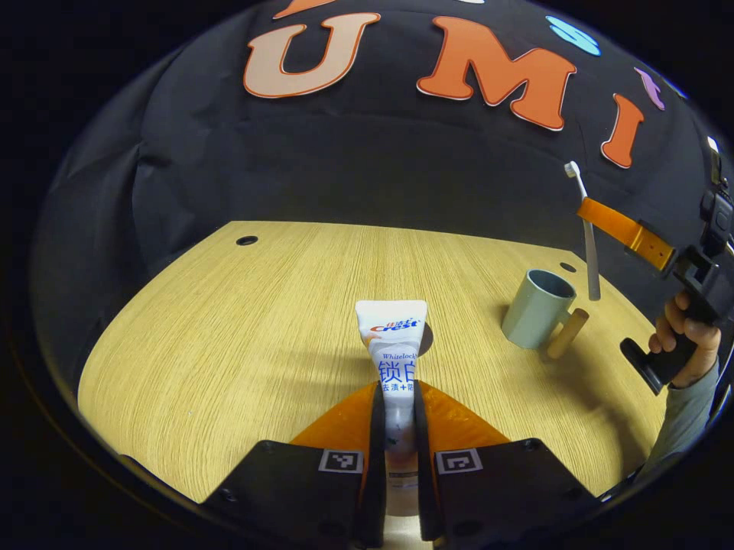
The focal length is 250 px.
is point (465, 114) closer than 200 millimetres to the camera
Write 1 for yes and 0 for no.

0

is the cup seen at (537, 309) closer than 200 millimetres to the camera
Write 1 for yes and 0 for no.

0

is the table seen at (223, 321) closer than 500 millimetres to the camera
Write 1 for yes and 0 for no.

1

